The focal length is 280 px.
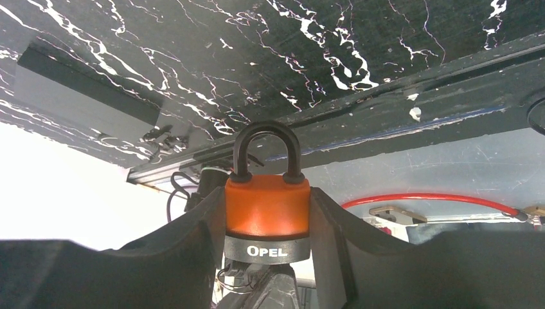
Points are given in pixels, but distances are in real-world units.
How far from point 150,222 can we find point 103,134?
0.350 m

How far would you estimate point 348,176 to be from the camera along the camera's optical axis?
536mm

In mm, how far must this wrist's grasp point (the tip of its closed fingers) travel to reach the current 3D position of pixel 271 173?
419

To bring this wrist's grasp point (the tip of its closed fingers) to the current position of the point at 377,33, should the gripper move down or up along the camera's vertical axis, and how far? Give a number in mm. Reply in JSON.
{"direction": "up", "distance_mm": 126}

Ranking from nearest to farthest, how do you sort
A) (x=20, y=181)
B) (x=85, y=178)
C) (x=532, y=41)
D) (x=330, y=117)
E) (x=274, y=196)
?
(x=274, y=196) < (x=532, y=41) < (x=330, y=117) < (x=20, y=181) < (x=85, y=178)

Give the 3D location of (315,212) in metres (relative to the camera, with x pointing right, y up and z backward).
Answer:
(0.018, -0.023, -0.119)

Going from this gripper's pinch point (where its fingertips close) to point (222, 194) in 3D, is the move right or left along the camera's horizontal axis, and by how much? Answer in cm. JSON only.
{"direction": "left", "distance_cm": 2.2}

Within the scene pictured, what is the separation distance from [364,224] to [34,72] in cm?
39.0

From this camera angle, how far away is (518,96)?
0.288m

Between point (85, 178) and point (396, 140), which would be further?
point (85, 178)

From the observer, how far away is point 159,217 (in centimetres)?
77.8

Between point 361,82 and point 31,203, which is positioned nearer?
point 361,82

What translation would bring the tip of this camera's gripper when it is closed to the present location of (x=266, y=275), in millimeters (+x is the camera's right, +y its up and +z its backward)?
(-2, -46, -3)

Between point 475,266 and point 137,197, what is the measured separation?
814 millimetres

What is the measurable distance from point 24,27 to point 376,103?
15.37 inches

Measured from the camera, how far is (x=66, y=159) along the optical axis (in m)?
0.618

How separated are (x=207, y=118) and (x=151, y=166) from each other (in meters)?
0.299

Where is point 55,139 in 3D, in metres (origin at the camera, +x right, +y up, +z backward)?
(-0.437, 0.036, -0.554)

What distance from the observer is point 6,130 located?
0.537m

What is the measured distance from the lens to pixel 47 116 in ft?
1.520

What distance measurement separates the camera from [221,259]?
123mm

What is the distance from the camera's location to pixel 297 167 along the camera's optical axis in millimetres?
141

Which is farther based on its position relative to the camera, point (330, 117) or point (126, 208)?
point (126, 208)

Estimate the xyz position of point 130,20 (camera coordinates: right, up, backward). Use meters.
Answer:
(-0.135, 0.129, -0.261)

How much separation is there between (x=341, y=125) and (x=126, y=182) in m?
0.600

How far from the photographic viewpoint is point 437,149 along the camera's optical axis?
403mm

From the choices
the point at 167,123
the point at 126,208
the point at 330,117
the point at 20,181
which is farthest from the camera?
the point at 126,208
